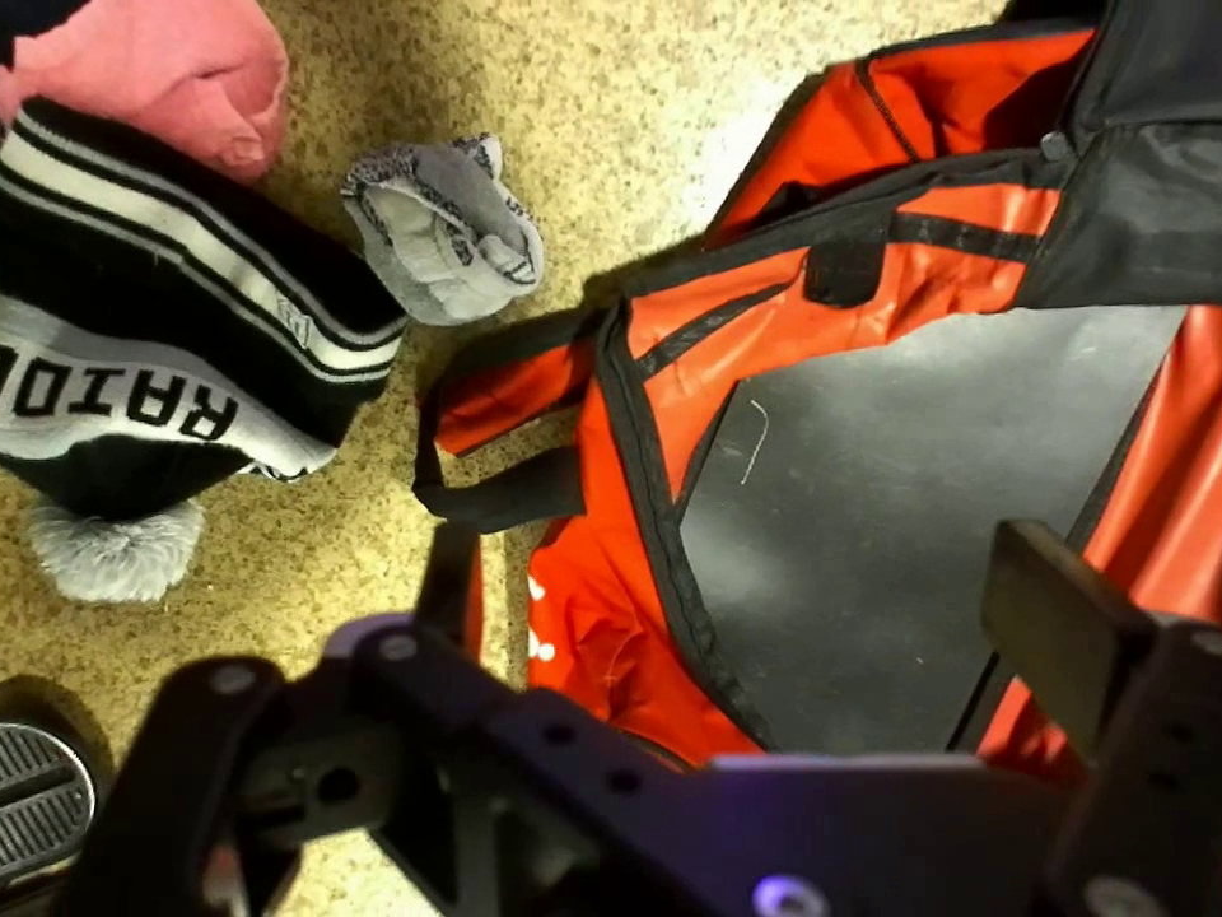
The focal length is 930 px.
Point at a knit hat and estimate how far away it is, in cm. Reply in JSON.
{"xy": [187, 326], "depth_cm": 47.1}
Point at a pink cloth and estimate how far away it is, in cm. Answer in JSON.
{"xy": [166, 65], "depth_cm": 43.7}
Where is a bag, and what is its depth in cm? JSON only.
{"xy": [1031, 167], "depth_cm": 39.4}
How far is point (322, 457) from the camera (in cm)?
50.2
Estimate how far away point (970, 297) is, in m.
0.42
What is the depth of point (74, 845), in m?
0.53
